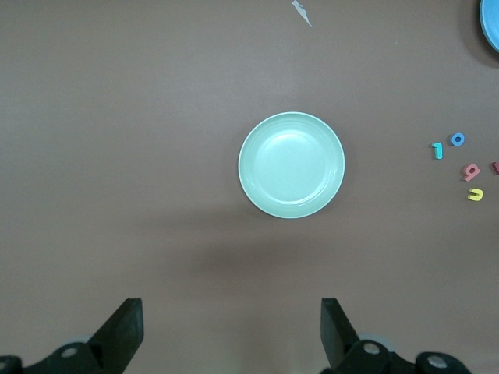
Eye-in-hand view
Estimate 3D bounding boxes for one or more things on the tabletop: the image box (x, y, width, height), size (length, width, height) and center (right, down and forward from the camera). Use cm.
- mint green plate: [239, 112, 106, 106]; [19.2, 19.0, 2.1]; [7.8, -3.9, 57.3] cm

